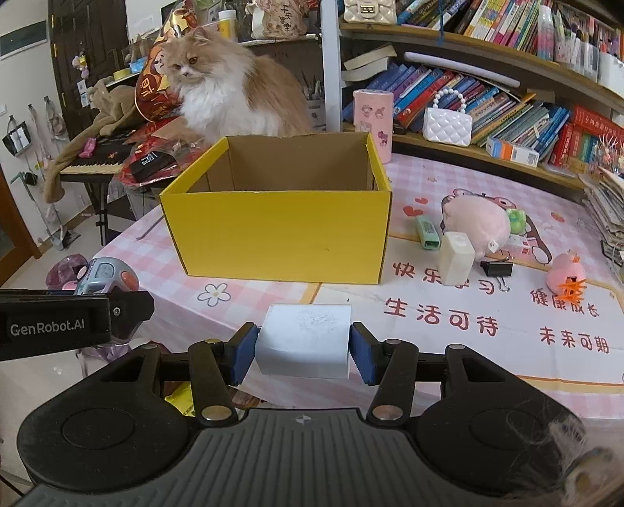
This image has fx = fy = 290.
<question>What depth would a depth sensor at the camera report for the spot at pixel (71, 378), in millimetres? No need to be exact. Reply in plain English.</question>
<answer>I'd estimate 956 mm.</answer>
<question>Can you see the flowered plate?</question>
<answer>no</answer>
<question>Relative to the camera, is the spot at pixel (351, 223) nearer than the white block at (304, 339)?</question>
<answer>no</answer>
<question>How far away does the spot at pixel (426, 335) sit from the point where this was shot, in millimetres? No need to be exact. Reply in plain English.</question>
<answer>The camera is 271 mm from the spot at pixel (426, 335).</answer>
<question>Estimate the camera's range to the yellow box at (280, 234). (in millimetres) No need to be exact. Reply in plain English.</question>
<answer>Somewhere near 306 mm.</answer>
